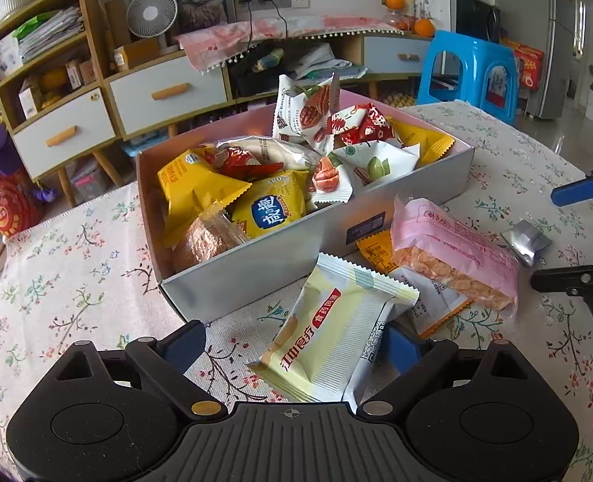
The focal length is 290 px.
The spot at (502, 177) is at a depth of 26cm.
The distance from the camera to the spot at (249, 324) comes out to 16cm.
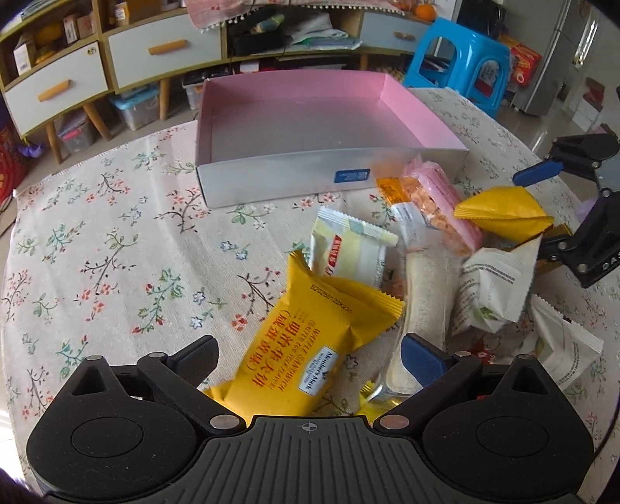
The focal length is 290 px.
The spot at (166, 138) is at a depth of 28cm.
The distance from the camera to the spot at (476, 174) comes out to 30cm.
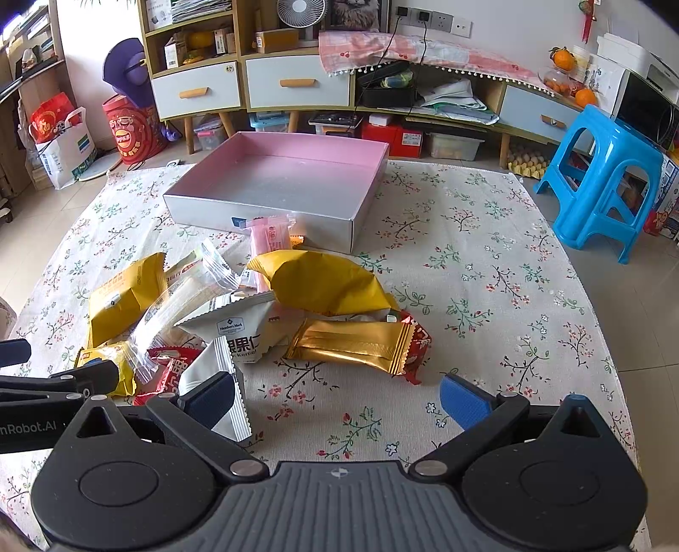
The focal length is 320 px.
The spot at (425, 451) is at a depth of 19cm.
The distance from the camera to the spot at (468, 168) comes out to 44cm.
